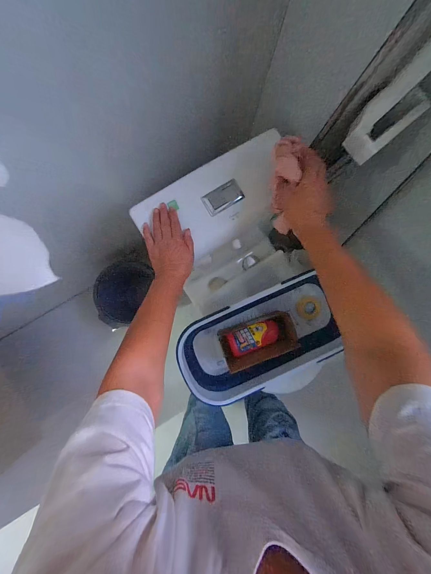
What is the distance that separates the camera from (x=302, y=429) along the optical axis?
78.8cm

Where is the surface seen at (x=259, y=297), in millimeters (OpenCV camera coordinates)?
(129, 29, 659)

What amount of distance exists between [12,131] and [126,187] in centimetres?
24.3

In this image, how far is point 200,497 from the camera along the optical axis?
0.827 feet

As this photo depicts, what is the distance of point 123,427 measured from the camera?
9.13 inches

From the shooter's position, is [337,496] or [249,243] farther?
[249,243]

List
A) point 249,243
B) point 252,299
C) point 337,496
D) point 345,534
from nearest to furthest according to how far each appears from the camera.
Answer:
point 345,534 → point 337,496 → point 252,299 → point 249,243

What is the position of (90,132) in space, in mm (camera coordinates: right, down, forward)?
(-251, -310, 456)

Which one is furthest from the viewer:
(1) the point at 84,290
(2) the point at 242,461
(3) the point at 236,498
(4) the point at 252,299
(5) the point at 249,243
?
(1) the point at 84,290

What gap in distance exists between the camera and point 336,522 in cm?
19.8

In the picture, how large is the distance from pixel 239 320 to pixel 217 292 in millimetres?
139

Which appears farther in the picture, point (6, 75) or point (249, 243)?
point (249, 243)

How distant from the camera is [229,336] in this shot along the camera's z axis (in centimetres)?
76.5

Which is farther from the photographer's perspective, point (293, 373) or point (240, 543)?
point (293, 373)

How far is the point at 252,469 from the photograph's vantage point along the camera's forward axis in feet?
0.957

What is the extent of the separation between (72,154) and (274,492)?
620 millimetres

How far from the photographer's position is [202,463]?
30.9cm

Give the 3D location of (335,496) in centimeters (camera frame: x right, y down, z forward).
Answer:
(11.9, 20.8, 22.5)

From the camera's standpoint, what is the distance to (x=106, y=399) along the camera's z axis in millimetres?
255

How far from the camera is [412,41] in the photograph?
320 mm

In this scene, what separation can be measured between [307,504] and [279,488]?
1.43 inches

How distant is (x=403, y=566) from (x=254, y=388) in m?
0.530

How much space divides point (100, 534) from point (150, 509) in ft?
0.144
